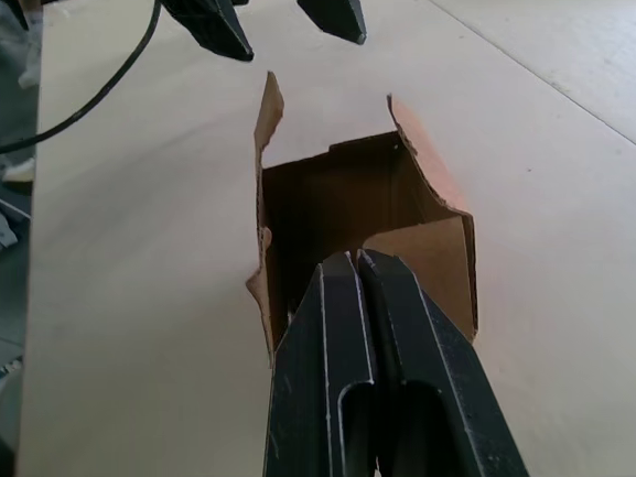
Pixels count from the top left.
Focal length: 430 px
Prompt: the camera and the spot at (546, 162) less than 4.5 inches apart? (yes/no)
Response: No

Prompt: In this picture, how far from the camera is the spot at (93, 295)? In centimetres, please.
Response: 24.8 centimetres

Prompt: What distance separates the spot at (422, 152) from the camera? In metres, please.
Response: 0.131 metres

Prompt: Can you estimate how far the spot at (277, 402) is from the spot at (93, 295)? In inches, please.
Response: 8.8 inches

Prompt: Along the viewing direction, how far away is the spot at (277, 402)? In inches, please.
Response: 2.4 inches

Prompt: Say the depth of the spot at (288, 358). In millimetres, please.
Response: 64 millimetres

